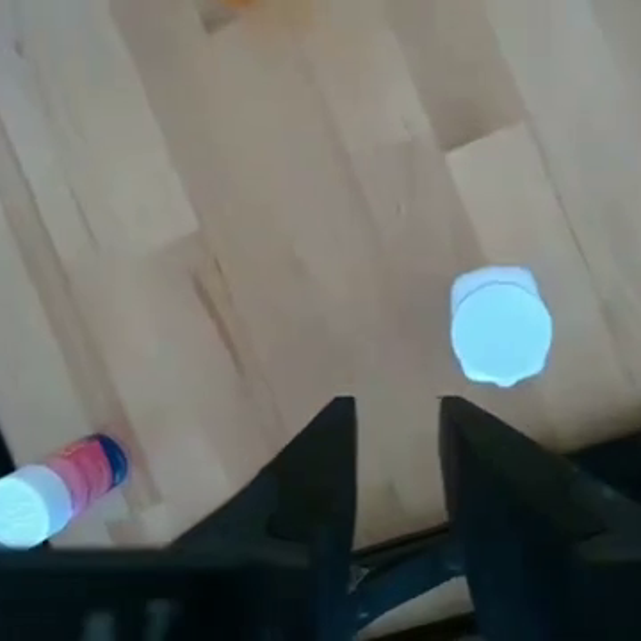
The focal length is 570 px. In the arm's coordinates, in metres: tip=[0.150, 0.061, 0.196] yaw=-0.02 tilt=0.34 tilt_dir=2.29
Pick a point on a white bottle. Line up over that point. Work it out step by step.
White bottle: at (501, 314)
Spot straight below the gripper: (448, 335)
Offset right in the picture ≈ 0.020 m
Offset up in the picture ≈ 0.008 m
Picture right, in the arm's axes = (cos(yaw), sin(yaw)) = (cos(-0.02), sin(-0.02)) = (1.000, -0.020)
Picture up, in the arm's axes = (-sin(yaw), cos(yaw)) = (0.020, 1.000)
Move = offset right × picture right + offset up × picture up = 0.020 × (1.000, -0.020) + 0.008 × (0.020, 1.000) = (0.020, 0.008) m
New position = tip + move = (0.150, 0.061) + (0.020, 0.008) = (0.170, 0.069) m
Distance to move = √(0.020² + 0.008²) = 0.022 m
Lined up before moving (within 0.02 m)? 0.022 ≥ 0.02, so no
